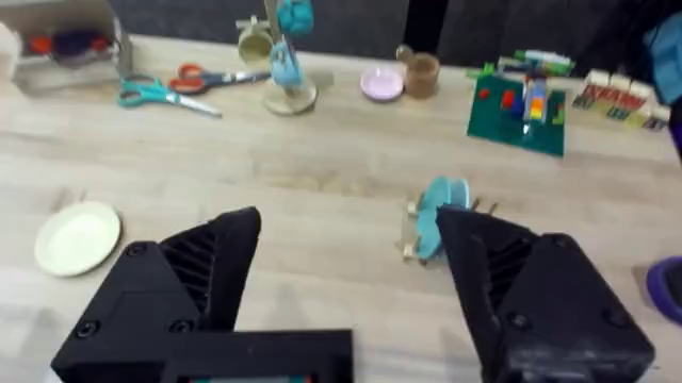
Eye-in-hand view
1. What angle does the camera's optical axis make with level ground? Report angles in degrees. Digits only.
60
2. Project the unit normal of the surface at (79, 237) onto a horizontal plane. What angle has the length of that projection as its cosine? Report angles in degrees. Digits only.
88
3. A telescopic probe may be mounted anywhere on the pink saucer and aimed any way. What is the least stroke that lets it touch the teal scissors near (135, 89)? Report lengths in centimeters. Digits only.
25.7
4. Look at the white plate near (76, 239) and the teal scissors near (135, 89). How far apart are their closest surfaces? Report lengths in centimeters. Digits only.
19.3
